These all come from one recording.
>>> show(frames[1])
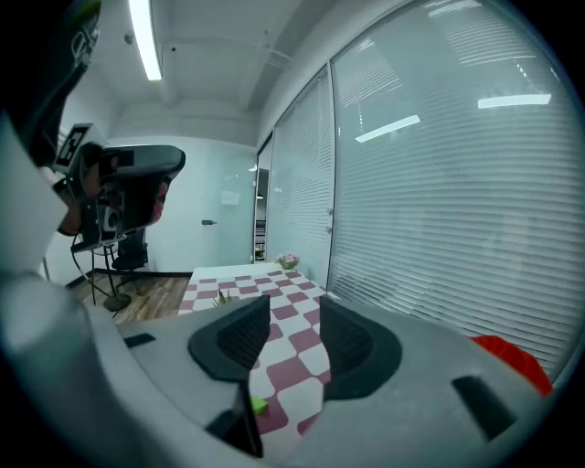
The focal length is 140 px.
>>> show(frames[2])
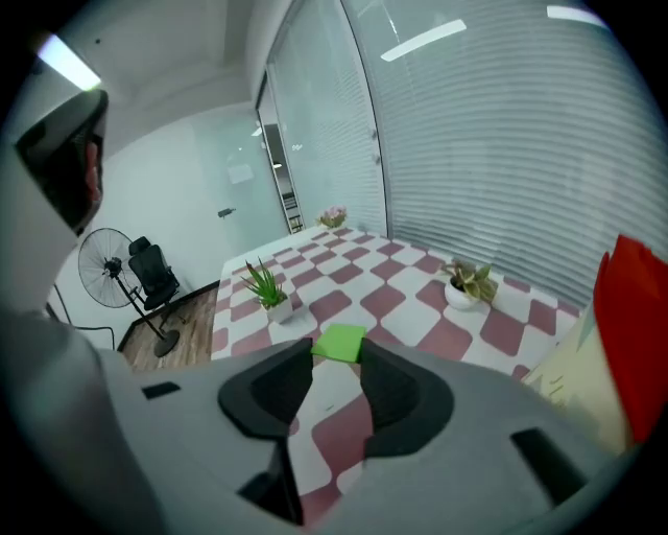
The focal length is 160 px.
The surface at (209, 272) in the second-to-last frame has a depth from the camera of two feet.
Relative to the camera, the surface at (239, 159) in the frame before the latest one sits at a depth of seven feet.
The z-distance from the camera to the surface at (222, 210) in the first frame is seven feet.
